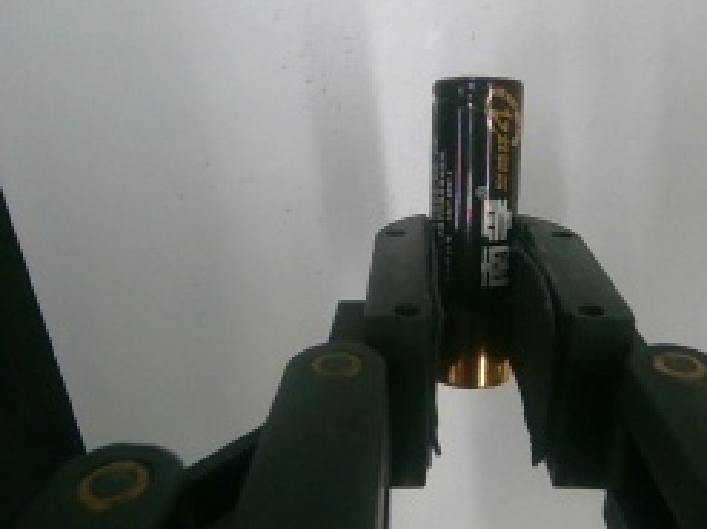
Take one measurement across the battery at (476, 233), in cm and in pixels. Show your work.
Actual size ≈ 1.2 cm
Endpoints: (436, 233), (513, 233)
Size in the image = 513 - 436 = 77 px
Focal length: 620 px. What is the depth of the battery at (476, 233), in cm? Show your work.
Depth = focal length · actual size / size in the image = 620 · 1.2 / 77 = 9.7 cm
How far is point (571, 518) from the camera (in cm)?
18.2
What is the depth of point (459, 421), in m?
0.173
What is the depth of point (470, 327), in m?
0.100
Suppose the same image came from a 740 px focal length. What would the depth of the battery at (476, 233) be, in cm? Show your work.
Depth = focal length · actual size / size in the image = 740 · 1.2 / 77 = 11.5 cm
